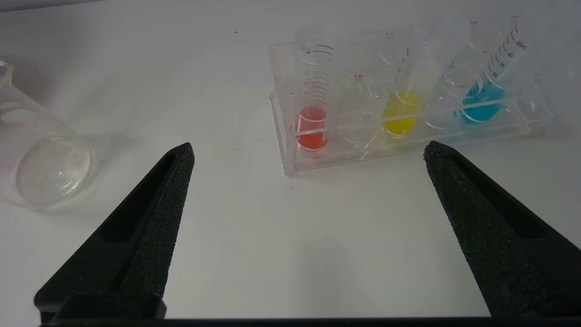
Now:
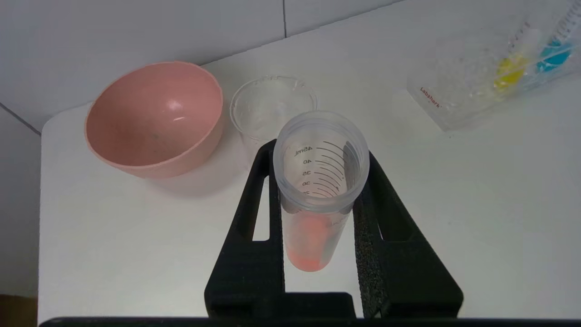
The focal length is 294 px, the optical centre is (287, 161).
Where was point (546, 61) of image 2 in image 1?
[466, 112]
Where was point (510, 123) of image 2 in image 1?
[382, 188]
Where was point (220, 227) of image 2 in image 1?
out of view
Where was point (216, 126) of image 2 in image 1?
out of view
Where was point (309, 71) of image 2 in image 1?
[164, 46]
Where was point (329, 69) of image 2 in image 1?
[190, 49]
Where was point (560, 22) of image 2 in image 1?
[484, 61]
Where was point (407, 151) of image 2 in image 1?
[223, 193]
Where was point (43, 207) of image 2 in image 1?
out of view
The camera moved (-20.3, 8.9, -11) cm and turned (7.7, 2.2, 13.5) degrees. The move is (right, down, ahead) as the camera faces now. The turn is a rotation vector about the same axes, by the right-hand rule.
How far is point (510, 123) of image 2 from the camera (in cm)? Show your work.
Match in image 1: (382, 188)
Lens distortion: small
With the camera's turn undone = (382, 188) rotated by (-7.7, -2.2, -13.5) degrees = (380, 206)
Disparity in x = 380 - 510 = -130 px
Pixels from centre = 380 - 287 = 93 px
Depth = (focal length × move right - pixels from centre × move ahead) / disparity = (294 × (-20.3) - 93 × (-11)) / (-130) = (-5968.2 - (-1023)) / (-130) = -4945.2 / (-130) = 38.0 cm
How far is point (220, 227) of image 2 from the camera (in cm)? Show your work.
Match in image 1: out of view, so can't triangulate
Depth ≈ 32.8 cm
